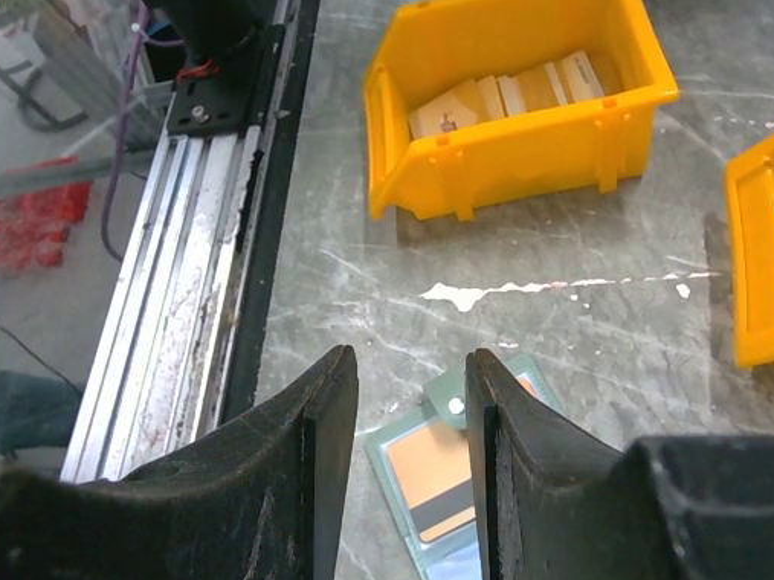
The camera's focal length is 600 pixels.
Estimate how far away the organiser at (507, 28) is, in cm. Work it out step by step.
Actual span ≈ 18.6 cm
Opposite edges: (368, 133), (664, 58)
Apparent span = sqrt((664 - 368)^2 + (133 - 58)^2) = 305 px
Distance = focal length * actual span / apparent span = 600 * 18.6 / 305 = 36.6 cm
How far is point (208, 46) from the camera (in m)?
0.481
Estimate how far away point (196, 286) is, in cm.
41.4
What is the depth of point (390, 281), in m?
0.382
